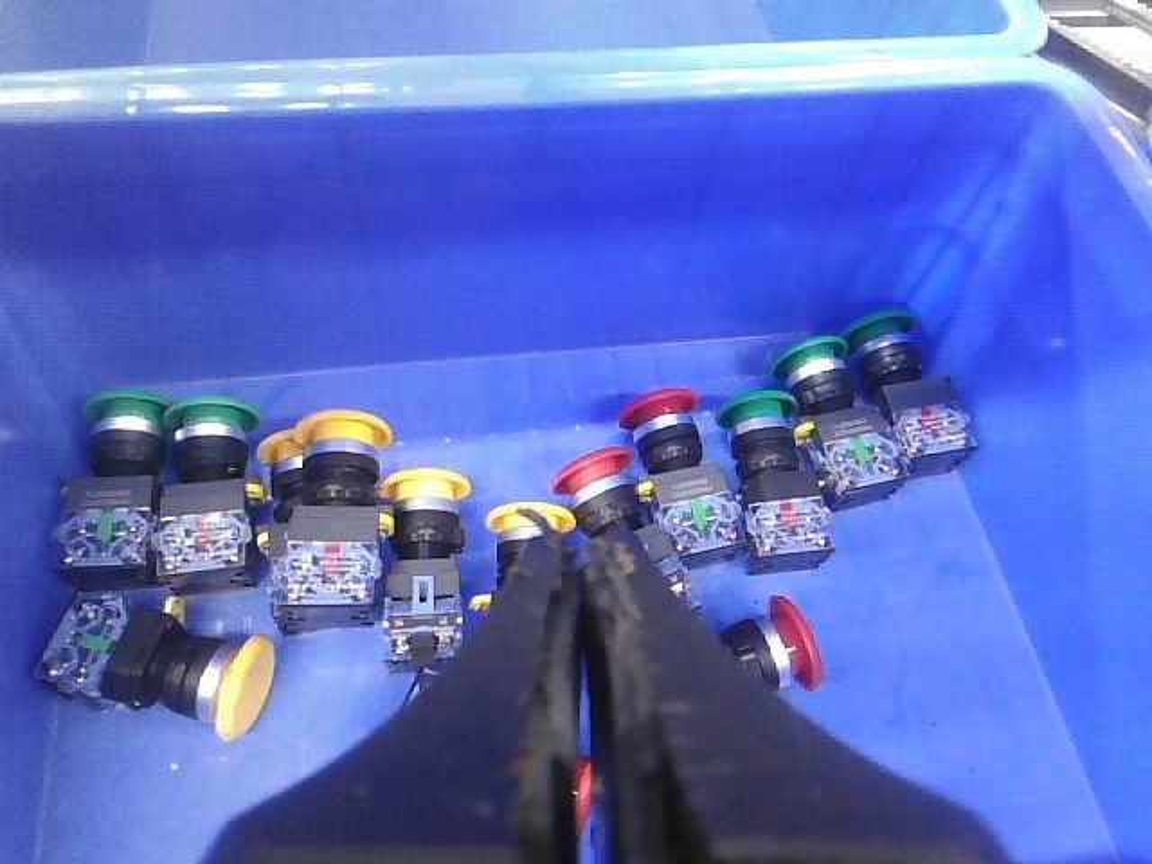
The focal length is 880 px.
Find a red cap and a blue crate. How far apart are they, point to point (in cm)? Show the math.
Red cap: at (674, 400), depth ≈ 39.4 cm
Blue crate: at (486, 274), depth ≈ 37.8 cm
Difference across the image ≈ 9.8 cm
Depth difference = 39.4 − 37.8 = 1.6 cm
Straight-line distance = √(difference across the image² + depth difference²) = √(9.8² + 1.6²) = 9.9 cm
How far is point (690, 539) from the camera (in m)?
0.370
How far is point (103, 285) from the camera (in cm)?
34.5
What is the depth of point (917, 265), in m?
0.420
